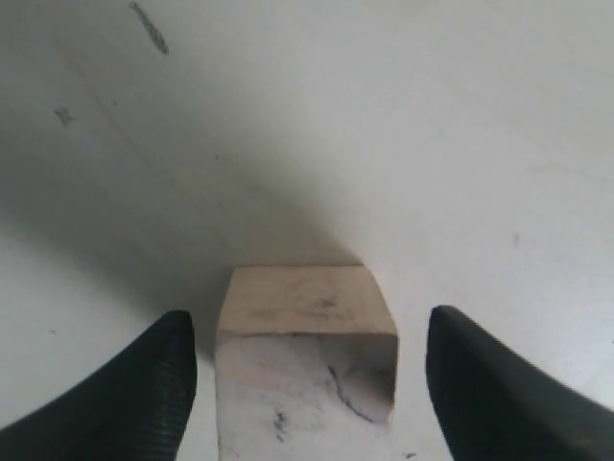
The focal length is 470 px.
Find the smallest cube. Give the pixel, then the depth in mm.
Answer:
(307, 346), 103 mm

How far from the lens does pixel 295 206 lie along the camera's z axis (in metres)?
0.135

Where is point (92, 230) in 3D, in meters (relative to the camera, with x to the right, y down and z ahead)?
(-0.060, 0.005, 0.134)

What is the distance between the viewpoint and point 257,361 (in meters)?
0.103

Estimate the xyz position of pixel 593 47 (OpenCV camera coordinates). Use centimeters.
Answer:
(7.6, -4.4, 12.6)

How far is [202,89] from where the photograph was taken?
125 mm

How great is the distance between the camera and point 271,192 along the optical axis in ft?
0.438

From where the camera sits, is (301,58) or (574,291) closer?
(301,58)

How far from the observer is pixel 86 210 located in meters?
0.133

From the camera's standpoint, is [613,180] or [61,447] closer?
[61,447]

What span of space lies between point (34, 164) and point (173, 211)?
38 mm

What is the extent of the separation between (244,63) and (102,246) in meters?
0.065

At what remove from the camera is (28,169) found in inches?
5.09

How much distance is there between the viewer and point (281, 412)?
0.350 feet

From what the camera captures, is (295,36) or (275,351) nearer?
(275,351)

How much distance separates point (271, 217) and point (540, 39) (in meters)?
0.086

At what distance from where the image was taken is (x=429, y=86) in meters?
0.127

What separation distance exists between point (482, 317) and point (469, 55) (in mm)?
77
